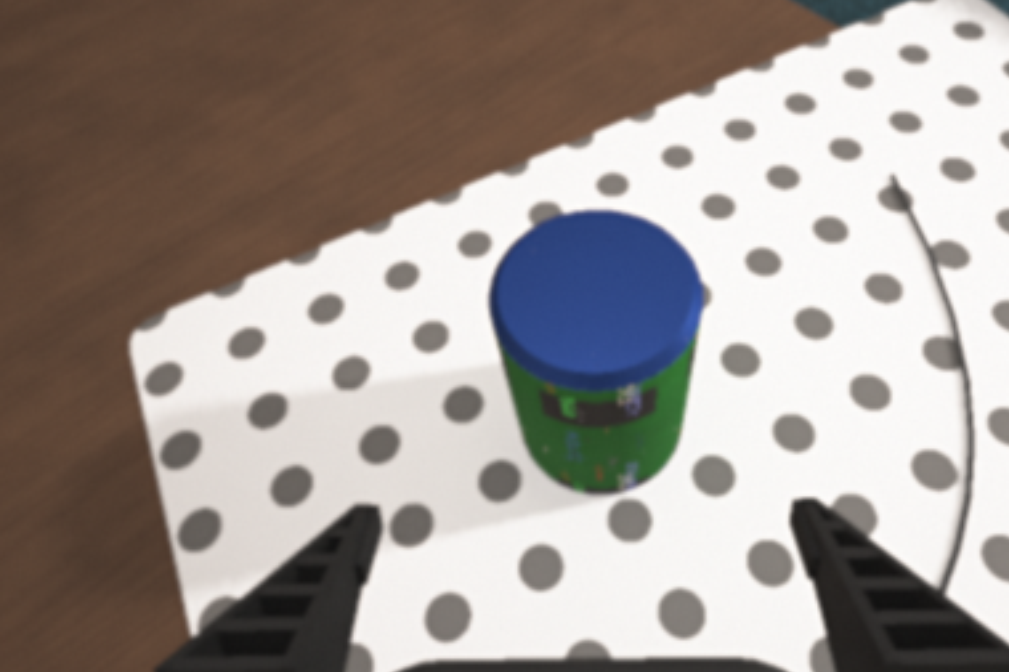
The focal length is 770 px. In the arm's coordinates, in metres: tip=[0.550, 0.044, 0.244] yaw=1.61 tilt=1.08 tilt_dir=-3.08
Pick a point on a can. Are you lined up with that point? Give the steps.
Can: pixel (598, 346)
Where the gripper would land, going straight down: (600, 636)
Error right in the image ~ 0.005 m
Error up in the image ~ 0.069 m
Image right, in the arm's axes = (cos(yaw), sin(yaw)) = (cos(1.61), sin(1.61)) = (-0.039, 0.999)
Image up, in the arm's axes = (-sin(yaw), cos(yaw)) = (-0.999, -0.039)
Move = error right * image right + error up * image up = 0.005 * (-0.039, 0.999) + 0.069 * (-0.999, -0.039) = (-0.069, 0.002) m
New position = tip + move = (0.550, 0.044) + (-0.069, 0.002) = (0.481, 0.046) m
Length of the move = sqrt((-0.069)**2 + 0.002**2) = 0.069 m
Lined up (within 0.02 m)? 0.069 >= 0.02, so no
